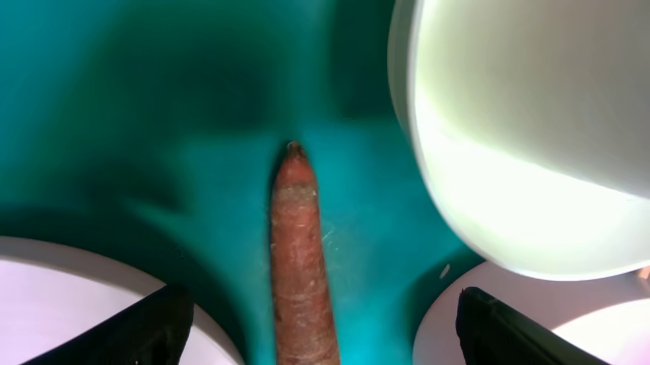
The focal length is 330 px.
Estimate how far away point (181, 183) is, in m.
0.111
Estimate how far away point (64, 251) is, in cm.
11.0
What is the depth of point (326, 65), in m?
0.103
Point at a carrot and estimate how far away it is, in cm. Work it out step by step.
Pixel: (306, 336)
Opposite edges: (271, 258), (321, 252)
Apparent size = sqrt((321 - 271)^2 + (258 - 252)^2) = 50 px
Real size ≈ 1.7 cm
Depth = focal length * real size / apparent size = 330 * 1.7 / 50 = 11.2 cm
